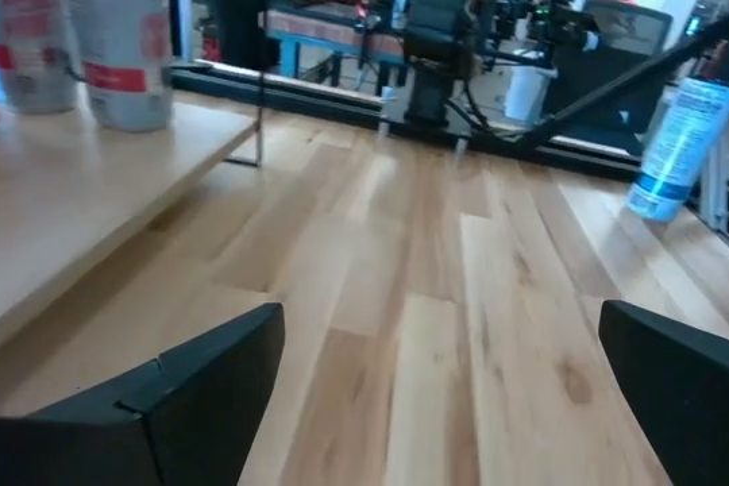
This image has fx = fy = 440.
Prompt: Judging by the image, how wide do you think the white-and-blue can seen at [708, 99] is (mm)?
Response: Something like 57 millimeters.

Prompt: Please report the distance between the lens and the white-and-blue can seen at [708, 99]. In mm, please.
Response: That's 438 millimeters.

